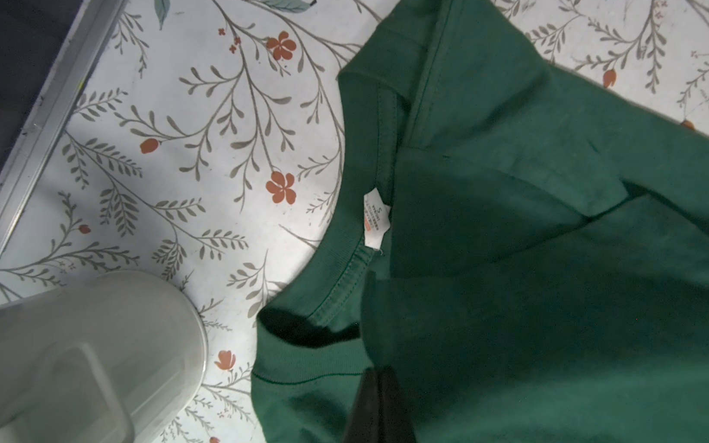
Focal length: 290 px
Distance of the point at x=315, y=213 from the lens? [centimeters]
Its depth is about 17.6 cm.
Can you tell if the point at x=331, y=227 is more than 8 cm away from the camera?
Yes.
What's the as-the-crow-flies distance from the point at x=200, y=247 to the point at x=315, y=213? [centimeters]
They're about 7.1 cm apart.
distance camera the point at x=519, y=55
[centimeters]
Somewhere near 15.4 cm.
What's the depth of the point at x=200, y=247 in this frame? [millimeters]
181 mm, roughly.
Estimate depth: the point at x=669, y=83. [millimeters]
The point at x=669, y=83 sits about 157 mm away.
